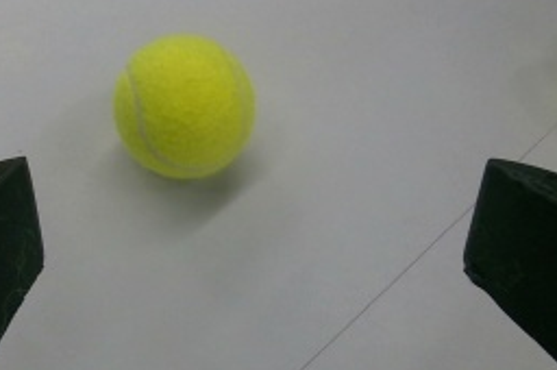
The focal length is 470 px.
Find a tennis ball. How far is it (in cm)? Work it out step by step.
Location: (183, 88)
Endpoints: (183, 35), (183, 177)
Span in pixels = 177 − 35 = 142 px
Real span ≈ 6.2 cm
Depth = focal length × real span / span in pixels = 470 × 6.2 / 142 = 20.5 cm
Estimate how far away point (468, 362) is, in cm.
21.4
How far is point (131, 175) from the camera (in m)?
0.245
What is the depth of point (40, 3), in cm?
29.7
